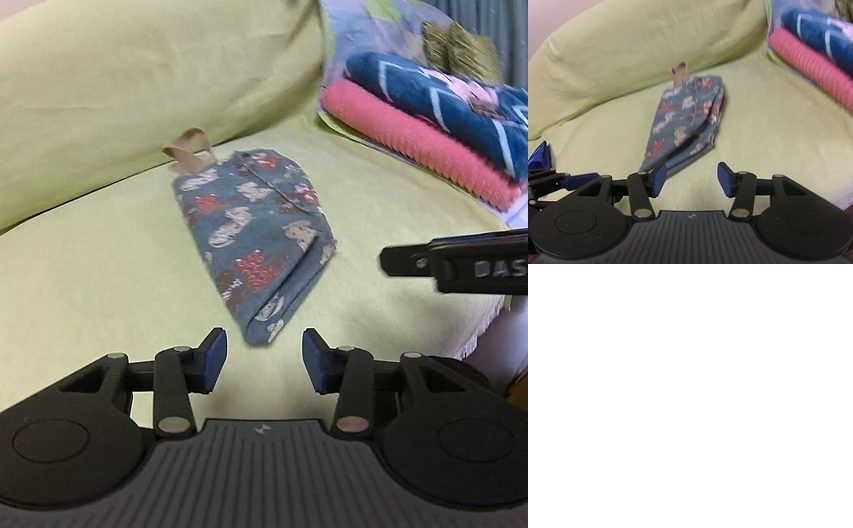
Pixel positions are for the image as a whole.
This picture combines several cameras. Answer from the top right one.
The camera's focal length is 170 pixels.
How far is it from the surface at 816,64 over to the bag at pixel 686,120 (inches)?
approx 15.2 inches
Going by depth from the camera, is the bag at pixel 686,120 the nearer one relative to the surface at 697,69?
Yes
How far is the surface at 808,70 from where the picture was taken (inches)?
Maybe 14.4 inches.
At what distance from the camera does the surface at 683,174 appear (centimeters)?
It's 28.1 centimeters away.
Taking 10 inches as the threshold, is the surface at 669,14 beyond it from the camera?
Yes
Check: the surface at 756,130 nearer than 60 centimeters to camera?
Yes
